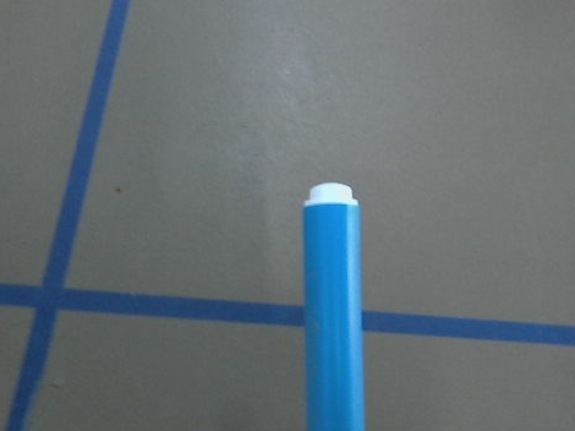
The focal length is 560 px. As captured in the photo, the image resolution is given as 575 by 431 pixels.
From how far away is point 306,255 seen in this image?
165mm

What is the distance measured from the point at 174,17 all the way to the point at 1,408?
0.738 feet

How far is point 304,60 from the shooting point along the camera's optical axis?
332 mm

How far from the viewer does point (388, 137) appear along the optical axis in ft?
1.05

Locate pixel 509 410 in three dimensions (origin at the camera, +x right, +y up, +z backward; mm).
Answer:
(109, -95, -281)

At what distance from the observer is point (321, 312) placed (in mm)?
159

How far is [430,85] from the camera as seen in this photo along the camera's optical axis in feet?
1.11

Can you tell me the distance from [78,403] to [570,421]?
0.23 m

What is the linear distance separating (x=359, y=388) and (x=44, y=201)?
0.20m

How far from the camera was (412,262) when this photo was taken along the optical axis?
0.30 meters

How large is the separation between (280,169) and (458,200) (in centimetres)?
10.0

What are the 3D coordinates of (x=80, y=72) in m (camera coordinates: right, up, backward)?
(-0.116, 0.079, -0.311)

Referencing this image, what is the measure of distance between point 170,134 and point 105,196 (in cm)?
4.8

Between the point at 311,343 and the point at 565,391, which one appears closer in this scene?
the point at 311,343

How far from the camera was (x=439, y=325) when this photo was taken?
0.949 ft

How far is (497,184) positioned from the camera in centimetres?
32.1

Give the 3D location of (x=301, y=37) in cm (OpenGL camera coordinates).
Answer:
(0.9, 10.8, -33.7)

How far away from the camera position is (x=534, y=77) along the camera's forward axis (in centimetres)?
34.8

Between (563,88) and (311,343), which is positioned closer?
(311,343)

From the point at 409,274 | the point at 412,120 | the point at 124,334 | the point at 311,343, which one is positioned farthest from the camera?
the point at 412,120

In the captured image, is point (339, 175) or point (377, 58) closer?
point (339, 175)

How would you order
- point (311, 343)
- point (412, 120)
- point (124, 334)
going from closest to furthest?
point (311, 343) < point (124, 334) < point (412, 120)

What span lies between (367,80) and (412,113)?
0.109ft
